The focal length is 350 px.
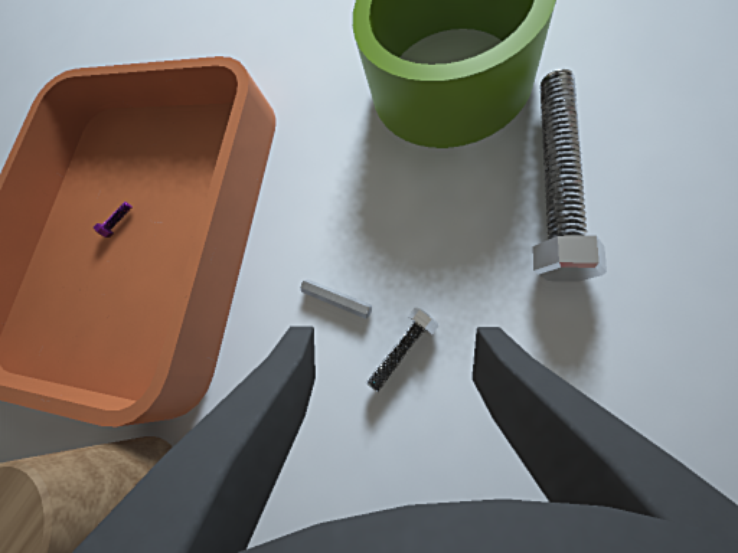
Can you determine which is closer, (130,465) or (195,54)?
(130,465)

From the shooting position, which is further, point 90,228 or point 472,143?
point 90,228

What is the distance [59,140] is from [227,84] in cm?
13.7

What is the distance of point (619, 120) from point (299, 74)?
0.631 feet

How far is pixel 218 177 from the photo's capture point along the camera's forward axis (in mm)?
187

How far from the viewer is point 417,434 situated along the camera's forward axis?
0.161 m

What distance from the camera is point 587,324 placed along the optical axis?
6.22 inches

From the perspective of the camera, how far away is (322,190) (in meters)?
0.209

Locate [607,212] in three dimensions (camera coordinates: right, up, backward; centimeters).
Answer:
(11.4, 3.1, -16.9)

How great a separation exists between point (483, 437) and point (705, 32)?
0.233 metres

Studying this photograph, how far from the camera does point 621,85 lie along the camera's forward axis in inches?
7.28

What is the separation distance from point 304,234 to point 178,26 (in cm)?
22.4

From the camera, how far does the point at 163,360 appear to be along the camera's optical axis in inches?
6.45

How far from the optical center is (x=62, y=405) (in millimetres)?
170

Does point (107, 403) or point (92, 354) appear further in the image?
point (92, 354)

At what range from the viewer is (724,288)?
0.492ft

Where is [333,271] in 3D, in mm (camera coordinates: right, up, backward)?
(-19, 3, -193)

